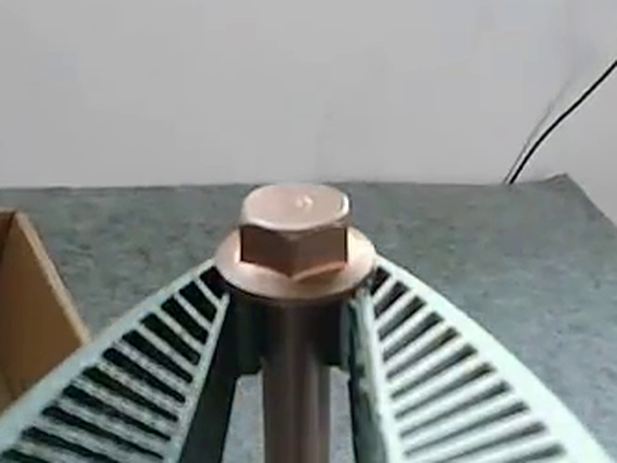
**Question:** What distance is the bolt at (291, 232) from the camera at, in metres?
**Answer:** ~0.11 m

